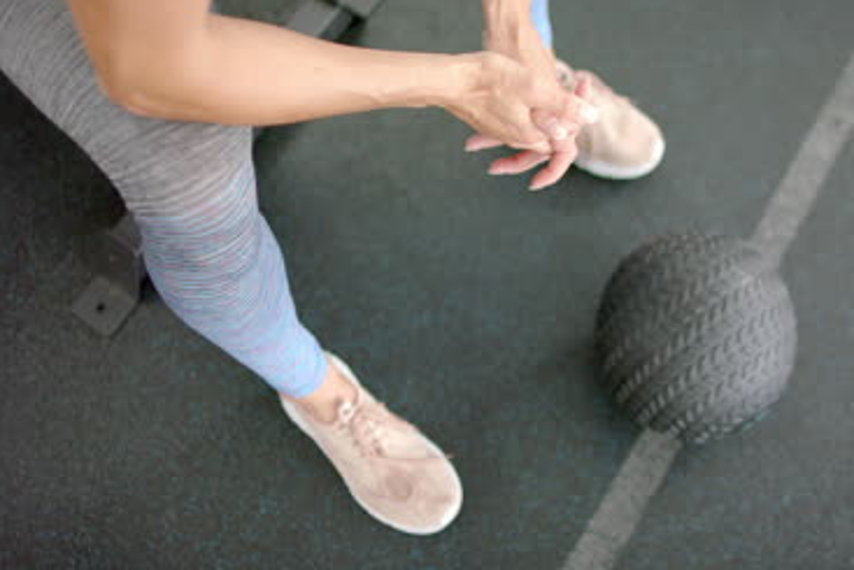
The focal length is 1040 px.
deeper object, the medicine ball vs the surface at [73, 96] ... medicine ball
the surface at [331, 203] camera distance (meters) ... 1.5
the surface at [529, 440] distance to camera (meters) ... 1.4
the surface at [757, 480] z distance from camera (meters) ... 1.4
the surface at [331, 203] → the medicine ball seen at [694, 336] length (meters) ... 0.6
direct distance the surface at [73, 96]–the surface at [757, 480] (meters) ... 1.0
